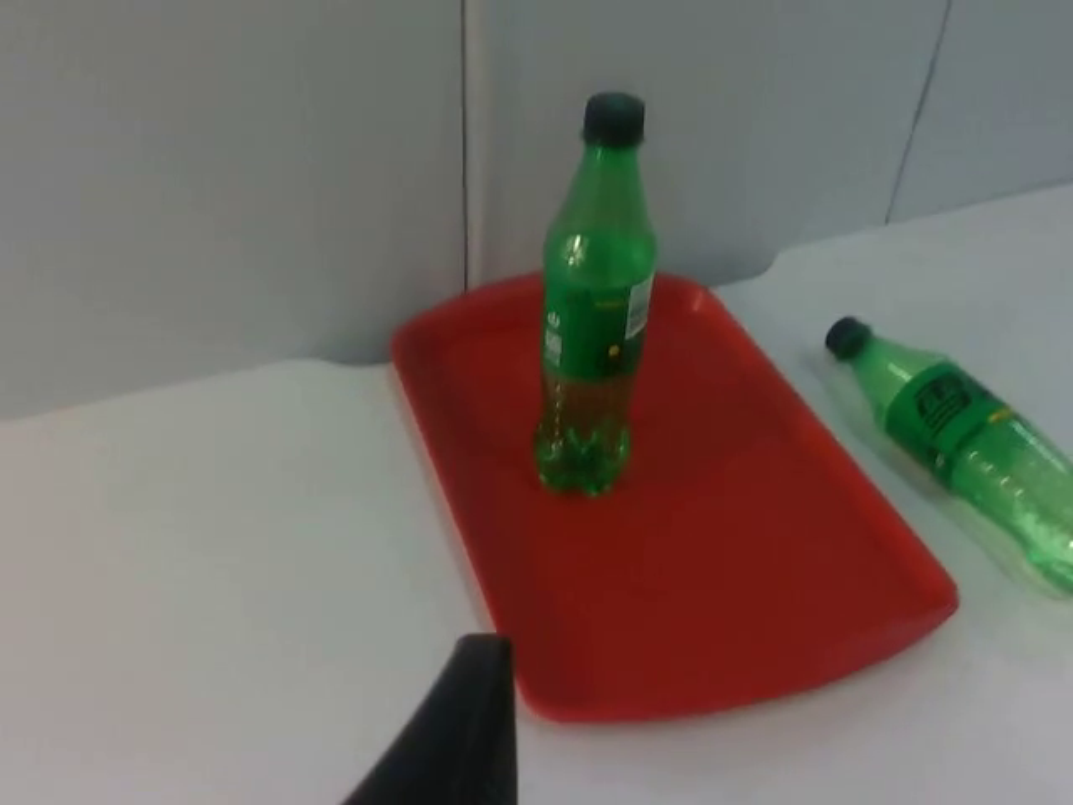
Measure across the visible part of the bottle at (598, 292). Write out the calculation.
Actual size ≈ 5.5 cm
Endpoints: (545, 290), (648, 295)
Apparent size = √((648 - 545)² + (295 - 290)²) = 103 px
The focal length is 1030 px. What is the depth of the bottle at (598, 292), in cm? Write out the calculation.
Depth = focal length × actual size / apparent size = 1030 × 5.5 / 103 = 55.0 cm
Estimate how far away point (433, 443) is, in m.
0.648
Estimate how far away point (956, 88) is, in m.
0.832
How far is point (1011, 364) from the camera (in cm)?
77.1
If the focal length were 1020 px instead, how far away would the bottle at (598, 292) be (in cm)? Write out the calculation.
Depth = focal length × actual size / apparent size = 1020 × 5.5 / 103 = 54.5 cm
